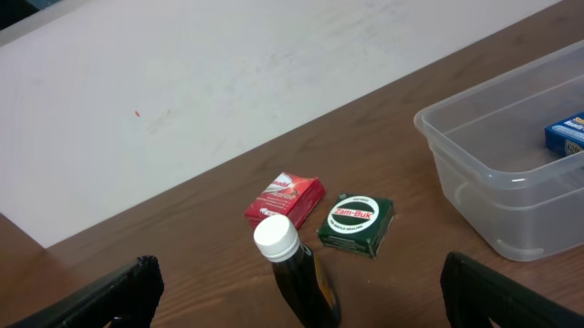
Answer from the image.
Would the claim 'the bottle at (307, 291) sits to the left of the blue packet at (564, 132) from the camera's view' be accurate?
(a) no
(b) yes
Answer: b
If the bottle at (307, 291) is dragged toward the blue packet at (564, 132), which side of the bottle at (307, 291) trails, left or right?
(a) left
(b) right
Answer: a
If you crop this photo a little at a time from the bottom edge, which of the bottle at (307, 291) or the blue packet at (564, 132) gets cut off first?
(a) the blue packet
(b) the bottle
Answer: b
